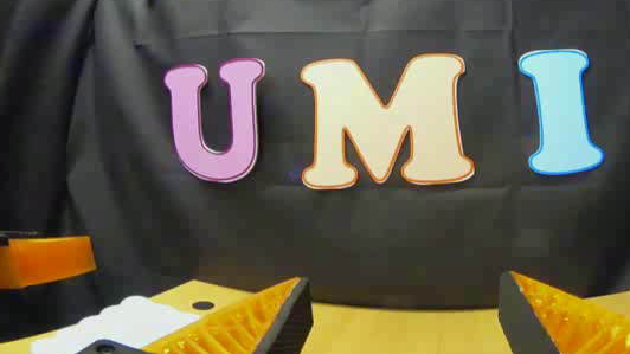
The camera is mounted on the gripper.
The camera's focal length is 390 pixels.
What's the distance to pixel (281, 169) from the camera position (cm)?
approximately 81.3 centimetres

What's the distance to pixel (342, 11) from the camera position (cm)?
approximately 75.0 centimetres

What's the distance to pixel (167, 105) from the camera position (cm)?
approximately 87.7 centimetres

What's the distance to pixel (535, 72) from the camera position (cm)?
approximately 63.7 centimetres

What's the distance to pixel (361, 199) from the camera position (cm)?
approximately 76.8 centimetres

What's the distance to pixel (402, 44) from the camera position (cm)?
approximately 71.9 centimetres

